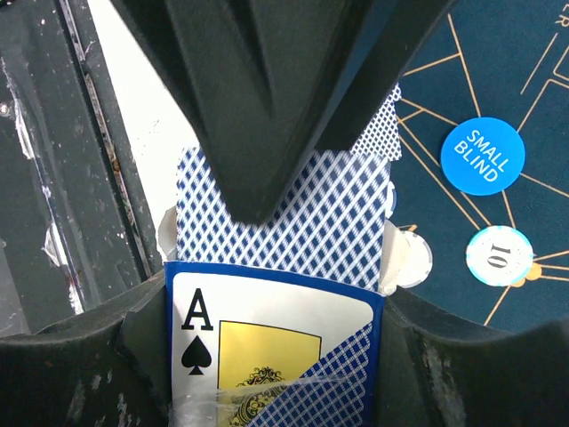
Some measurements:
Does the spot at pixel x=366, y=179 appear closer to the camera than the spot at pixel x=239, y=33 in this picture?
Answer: No.
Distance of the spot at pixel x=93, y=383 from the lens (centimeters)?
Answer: 6.6 cm from the camera.
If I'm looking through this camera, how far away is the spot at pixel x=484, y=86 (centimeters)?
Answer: The spot at pixel x=484, y=86 sits about 22.5 cm away.
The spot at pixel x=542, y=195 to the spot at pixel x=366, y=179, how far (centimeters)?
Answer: It comes to 19.5 cm.
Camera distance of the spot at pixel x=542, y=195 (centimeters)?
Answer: The depth is 22.2 cm.
